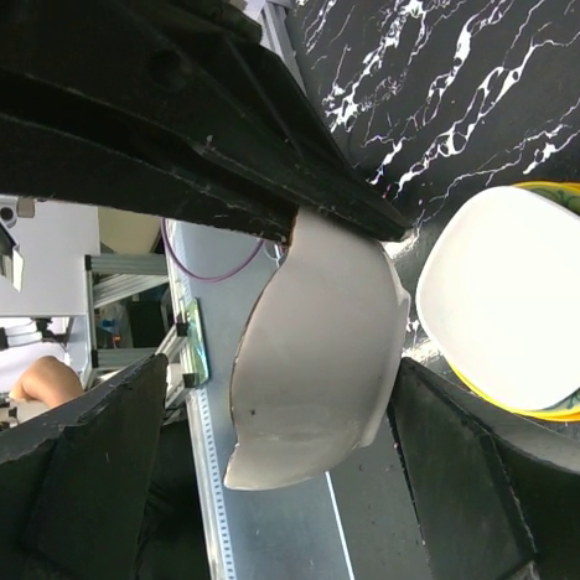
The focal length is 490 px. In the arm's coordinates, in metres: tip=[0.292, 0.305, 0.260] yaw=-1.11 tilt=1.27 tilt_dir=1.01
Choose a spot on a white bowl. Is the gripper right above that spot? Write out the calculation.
White bowl: at (528, 294)
Spot straight below the gripper: (560, 355)
Gap right in the image ~ -0.012 m
Gap up in the image ~ 0.030 m
Image right, in the arm's axes = (cos(yaw), sin(yaw)) = (cos(-1.11), sin(-1.11)) = (0.445, -0.896)
Image up, in the arm's axes = (-sin(yaw), cos(yaw)) = (0.896, 0.445)
Move = gap right * image right + gap up * image up = -0.012 * (0.445, -0.896) + 0.030 * (0.896, 0.445) = (0.022, 0.024) m
Goal = tip + move = (0.292, 0.305) + (0.022, 0.024) = (0.314, 0.329) m
Length of the move = sqrt(0.022**2 + 0.024**2) = 0.033 m
Lined up (within 0.02 m)? 0.033 >= 0.02, so no
